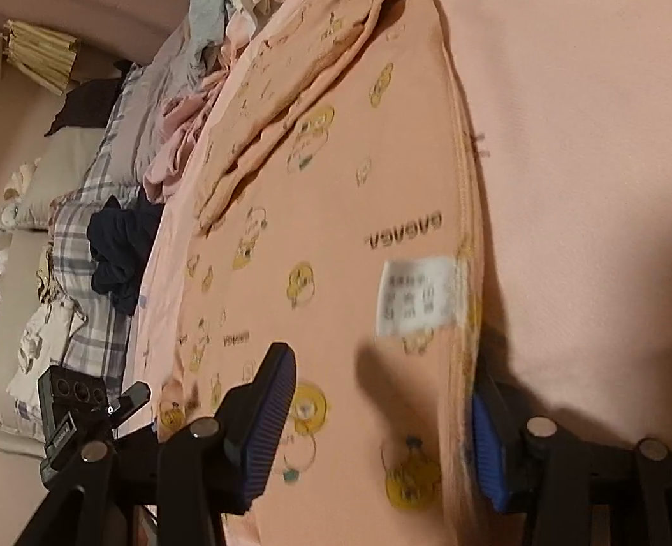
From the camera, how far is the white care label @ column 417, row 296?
12.4 cm.
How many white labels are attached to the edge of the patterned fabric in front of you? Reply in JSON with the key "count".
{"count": 1}
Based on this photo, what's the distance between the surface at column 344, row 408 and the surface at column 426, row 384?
I get 4.3 cm.
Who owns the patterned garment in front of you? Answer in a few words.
I can't tell from a photo.
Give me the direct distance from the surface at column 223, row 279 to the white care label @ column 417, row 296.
It comes to 20.6 cm.
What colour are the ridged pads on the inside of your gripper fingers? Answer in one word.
Blue
